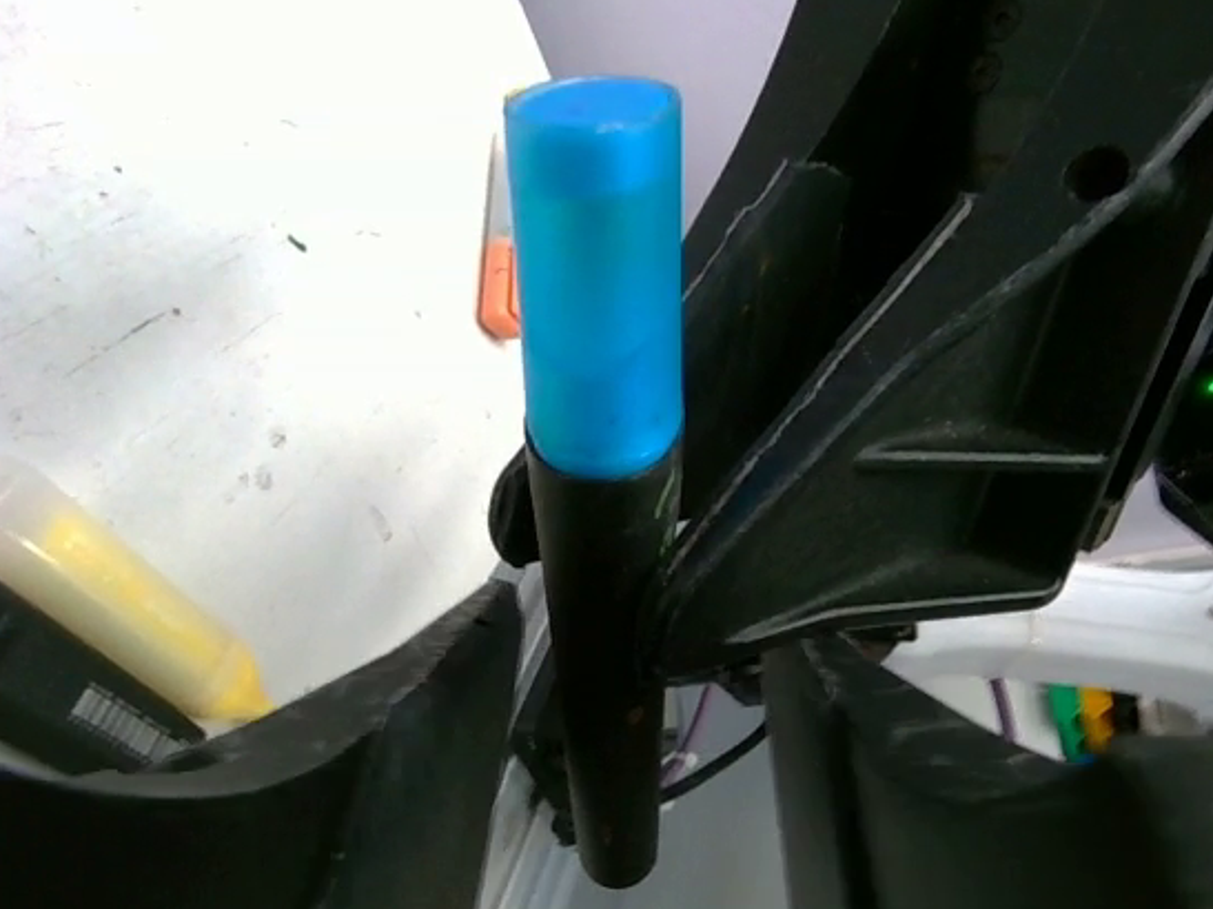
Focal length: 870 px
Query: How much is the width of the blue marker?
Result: 15 mm.
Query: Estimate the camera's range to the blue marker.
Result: 69 mm.
